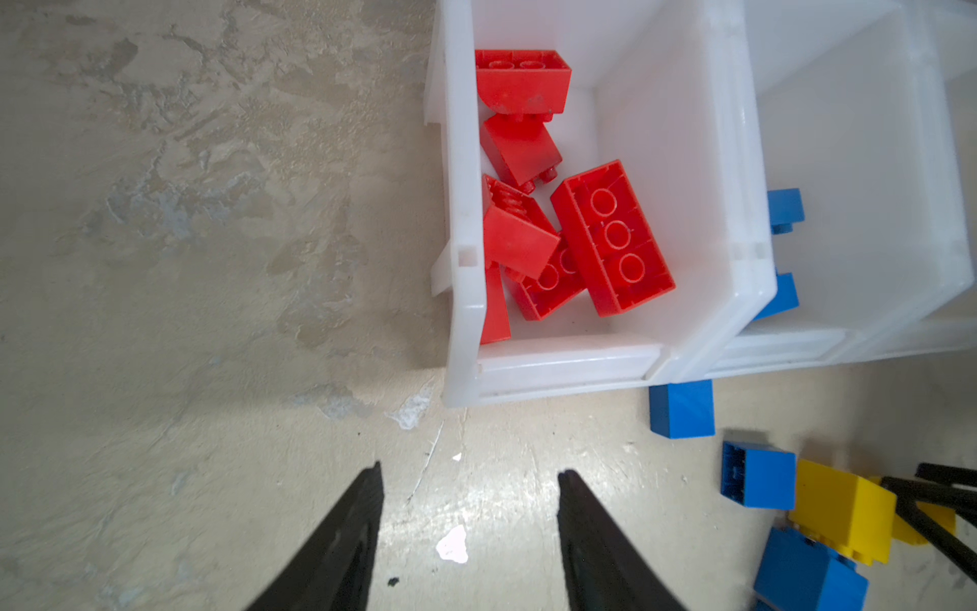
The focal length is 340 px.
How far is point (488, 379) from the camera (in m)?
0.151
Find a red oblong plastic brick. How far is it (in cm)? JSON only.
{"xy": [517, 143], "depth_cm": 18.7}
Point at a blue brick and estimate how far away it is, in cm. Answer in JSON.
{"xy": [680, 404], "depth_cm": 19.9}
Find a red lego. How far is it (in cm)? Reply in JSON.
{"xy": [619, 257], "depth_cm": 16.1}
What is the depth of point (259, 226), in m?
0.173
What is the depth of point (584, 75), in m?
0.204
